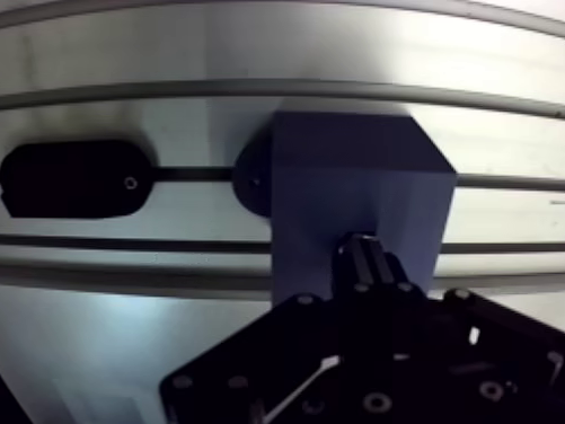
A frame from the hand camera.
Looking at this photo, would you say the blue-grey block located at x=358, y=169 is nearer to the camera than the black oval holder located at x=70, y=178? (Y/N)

Y

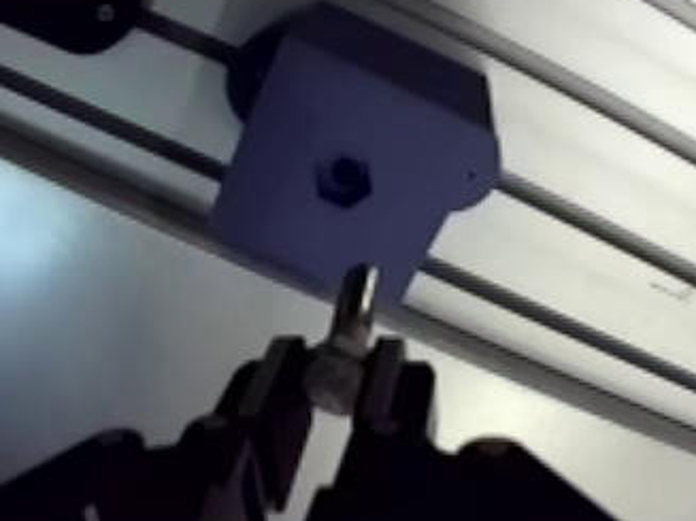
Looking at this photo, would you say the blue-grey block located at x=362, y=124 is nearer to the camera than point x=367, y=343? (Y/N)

N

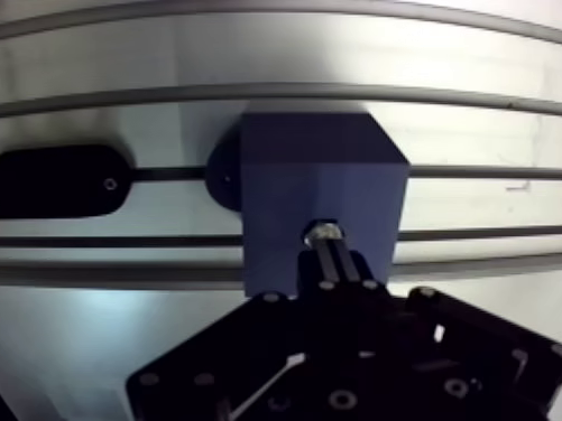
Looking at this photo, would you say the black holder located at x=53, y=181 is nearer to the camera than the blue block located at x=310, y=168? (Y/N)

N

